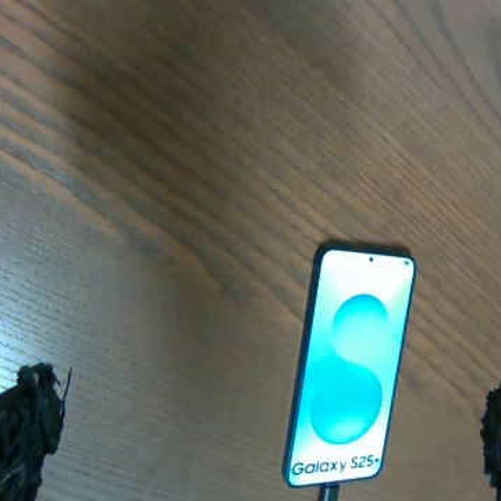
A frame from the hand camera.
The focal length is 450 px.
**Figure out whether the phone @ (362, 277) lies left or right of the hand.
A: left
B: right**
B: right

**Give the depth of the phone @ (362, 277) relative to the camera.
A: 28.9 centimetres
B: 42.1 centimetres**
A: 28.9 centimetres

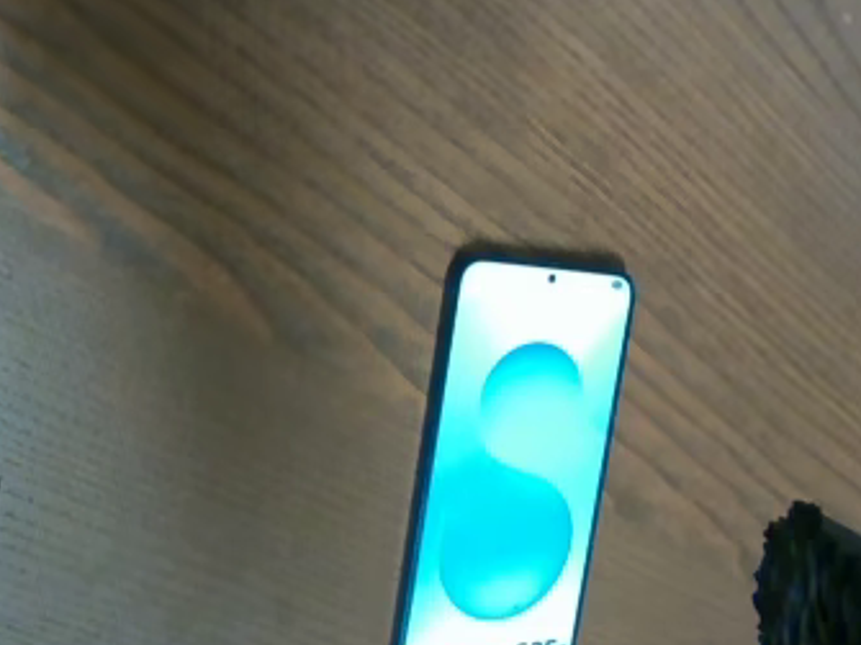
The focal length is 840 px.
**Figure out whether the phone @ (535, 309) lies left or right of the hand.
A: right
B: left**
A: right

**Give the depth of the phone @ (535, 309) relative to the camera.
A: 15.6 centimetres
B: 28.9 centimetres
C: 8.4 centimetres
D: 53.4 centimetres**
B: 28.9 centimetres

